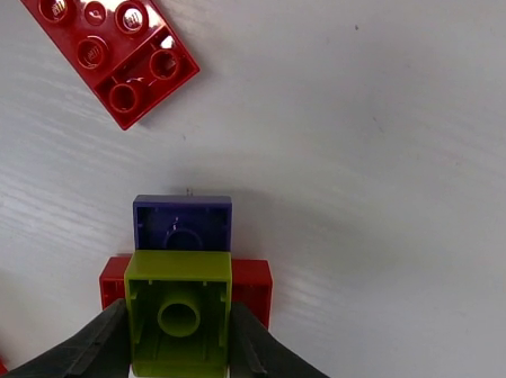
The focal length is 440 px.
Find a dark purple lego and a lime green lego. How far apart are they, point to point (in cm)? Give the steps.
Dark purple lego: at (170, 222), depth ≈ 14.6 cm
Lime green lego: at (178, 293), depth ≈ 13.4 cm
Gap in the image plane ≈ 2.2 cm
Depth gap = 14.6 - 13.4 = 1.2 cm
Straight-line distance = sqrt(gap in the image plane^2 + depth gap^2) = sqrt(2.2^2 + 1.2^2) = 2.5 cm
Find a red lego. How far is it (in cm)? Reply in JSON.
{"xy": [111, 30], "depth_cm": 13.3}
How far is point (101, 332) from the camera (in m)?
0.110
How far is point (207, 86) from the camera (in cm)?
15.4
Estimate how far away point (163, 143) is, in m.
0.163
